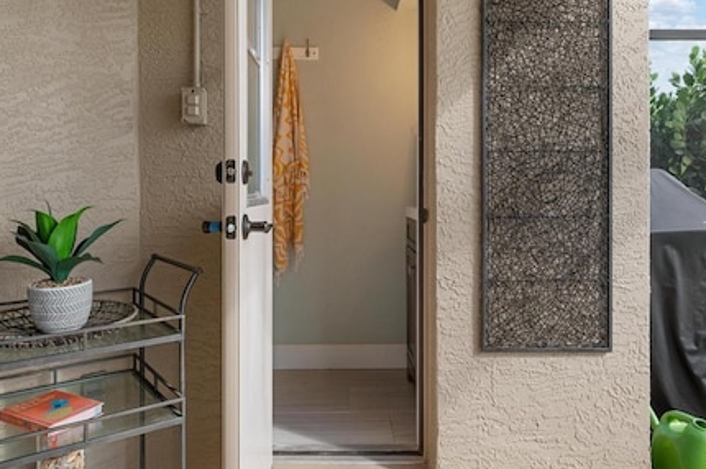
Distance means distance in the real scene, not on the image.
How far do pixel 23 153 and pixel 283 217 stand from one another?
1.56 meters

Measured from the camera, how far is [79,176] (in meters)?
1.82

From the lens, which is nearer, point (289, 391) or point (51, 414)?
point (51, 414)

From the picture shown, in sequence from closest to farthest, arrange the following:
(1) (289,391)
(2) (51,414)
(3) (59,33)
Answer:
1. (2) (51,414)
2. (3) (59,33)
3. (1) (289,391)

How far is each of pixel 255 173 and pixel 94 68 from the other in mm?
616

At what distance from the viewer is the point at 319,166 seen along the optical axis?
3.37m

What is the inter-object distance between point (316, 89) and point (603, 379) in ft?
6.99

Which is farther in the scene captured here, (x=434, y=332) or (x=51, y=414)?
(x=434, y=332)

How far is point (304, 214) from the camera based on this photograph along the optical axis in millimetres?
3401

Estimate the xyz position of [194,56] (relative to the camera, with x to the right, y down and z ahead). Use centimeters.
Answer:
(-52, -59, 187)

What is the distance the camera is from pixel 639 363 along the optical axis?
2.02 m

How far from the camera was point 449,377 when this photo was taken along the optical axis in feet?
6.60

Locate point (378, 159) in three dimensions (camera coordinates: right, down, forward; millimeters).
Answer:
(150, -440, 3373)

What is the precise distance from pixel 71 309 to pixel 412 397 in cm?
193

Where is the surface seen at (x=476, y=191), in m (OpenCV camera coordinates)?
(0.42, -0.15, 1.96)

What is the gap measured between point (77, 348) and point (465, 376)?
4.01 feet

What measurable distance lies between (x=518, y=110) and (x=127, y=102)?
1296mm

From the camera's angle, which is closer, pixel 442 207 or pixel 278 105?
pixel 442 207

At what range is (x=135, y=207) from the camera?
1911mm

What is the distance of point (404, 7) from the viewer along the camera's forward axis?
3254 millimetres

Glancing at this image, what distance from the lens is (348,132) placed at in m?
3.34

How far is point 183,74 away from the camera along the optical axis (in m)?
1.89

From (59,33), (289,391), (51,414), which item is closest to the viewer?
(51,414)
